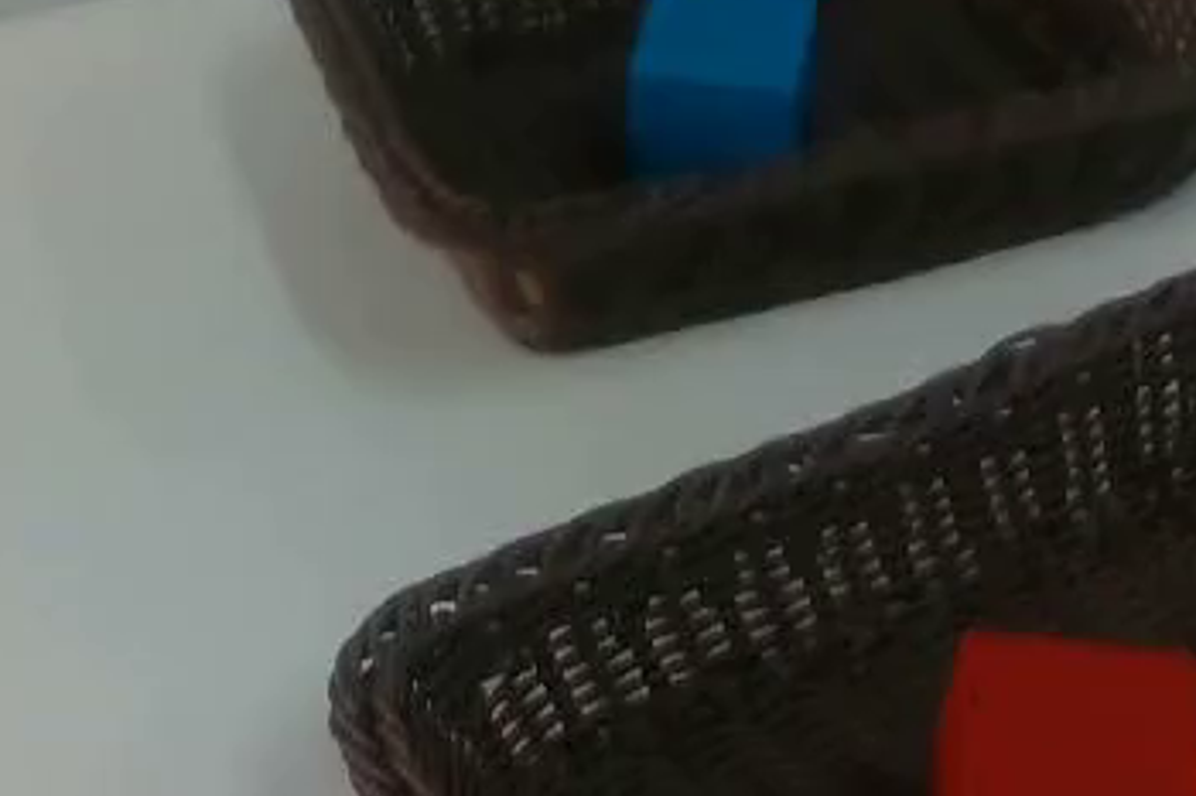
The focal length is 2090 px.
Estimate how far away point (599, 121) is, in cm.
68.0
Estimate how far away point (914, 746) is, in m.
0.501
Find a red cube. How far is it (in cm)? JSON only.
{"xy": [1074, 794], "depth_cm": 42.7}
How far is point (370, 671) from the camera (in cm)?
46.3
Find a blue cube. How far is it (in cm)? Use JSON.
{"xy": [722, 70], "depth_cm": 60.5}
